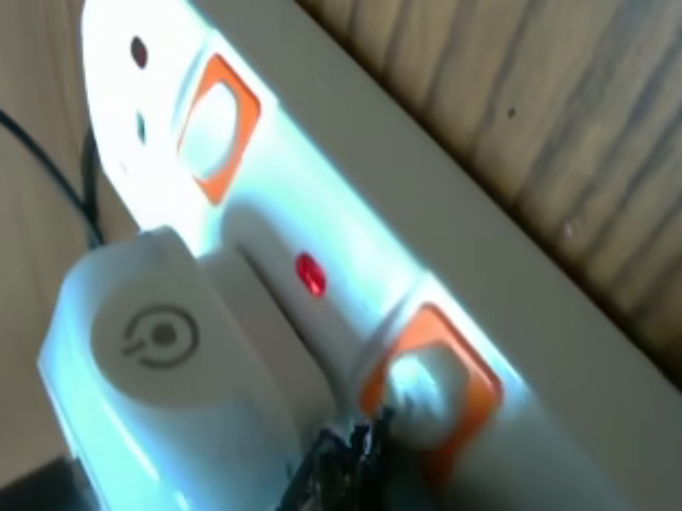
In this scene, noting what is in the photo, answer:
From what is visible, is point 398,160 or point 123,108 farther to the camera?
point 123,108

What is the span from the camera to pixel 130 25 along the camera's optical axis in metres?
0.129

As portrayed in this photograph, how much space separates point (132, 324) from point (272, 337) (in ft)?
0.064

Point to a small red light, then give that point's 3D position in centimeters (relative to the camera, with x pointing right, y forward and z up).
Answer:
(313,280), at (-0.4, 10.4, -0.4)

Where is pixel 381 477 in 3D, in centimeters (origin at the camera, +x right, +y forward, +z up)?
(0.5, 8.0, -2.5)

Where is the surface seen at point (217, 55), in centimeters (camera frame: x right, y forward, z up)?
(-2.0, 11.3, 3.2)

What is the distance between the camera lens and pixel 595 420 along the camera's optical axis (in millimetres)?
81

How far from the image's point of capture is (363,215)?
9.5cm

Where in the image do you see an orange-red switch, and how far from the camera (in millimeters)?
(427, 381), 91 millimeters

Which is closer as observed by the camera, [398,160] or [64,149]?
[398,160]

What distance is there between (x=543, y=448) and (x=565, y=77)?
4.4 centimetres

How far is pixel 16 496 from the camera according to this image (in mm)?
96

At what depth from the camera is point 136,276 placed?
3.88 inches

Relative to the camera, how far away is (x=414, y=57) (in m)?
0.105

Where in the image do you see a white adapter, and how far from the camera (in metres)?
[156,350], 0.093 metres

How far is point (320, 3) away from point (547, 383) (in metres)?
0.074

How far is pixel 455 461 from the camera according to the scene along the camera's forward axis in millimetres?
91

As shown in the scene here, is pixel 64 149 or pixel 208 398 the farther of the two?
pixel 64 149

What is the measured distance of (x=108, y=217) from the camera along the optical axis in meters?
0.301

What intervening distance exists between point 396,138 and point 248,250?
0.030 meters
